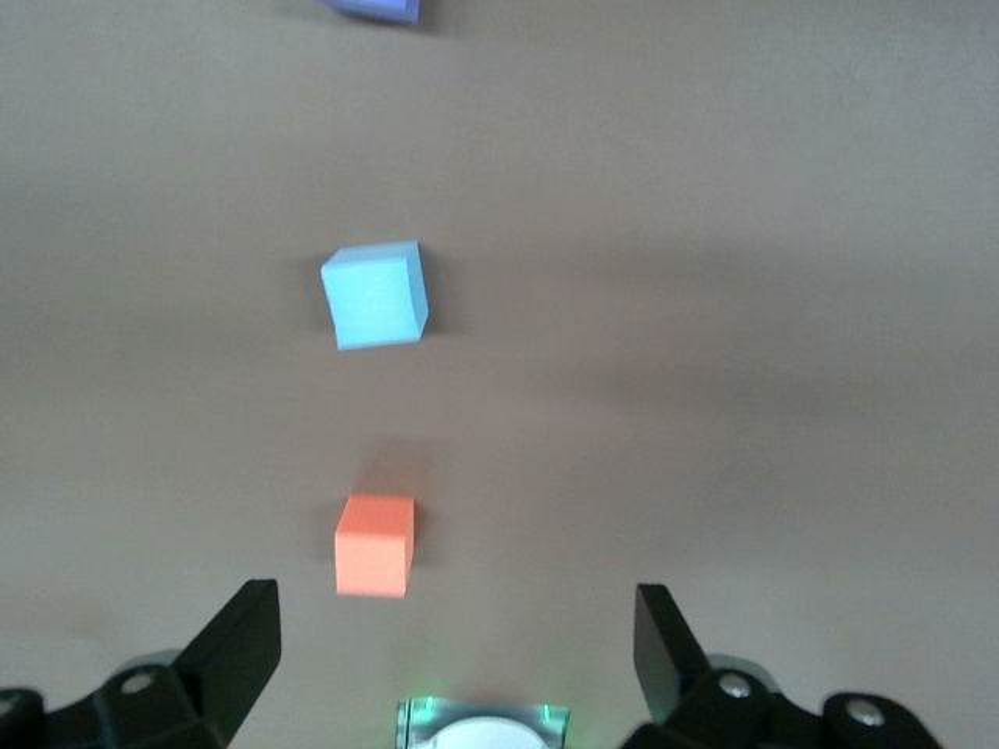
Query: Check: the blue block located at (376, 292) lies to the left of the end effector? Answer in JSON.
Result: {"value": true}
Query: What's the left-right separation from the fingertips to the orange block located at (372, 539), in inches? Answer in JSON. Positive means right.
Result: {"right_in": -3.8}
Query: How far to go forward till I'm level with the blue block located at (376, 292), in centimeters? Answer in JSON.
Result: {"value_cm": 26.8}
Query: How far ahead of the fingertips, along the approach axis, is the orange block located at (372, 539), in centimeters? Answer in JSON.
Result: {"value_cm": 33.7}
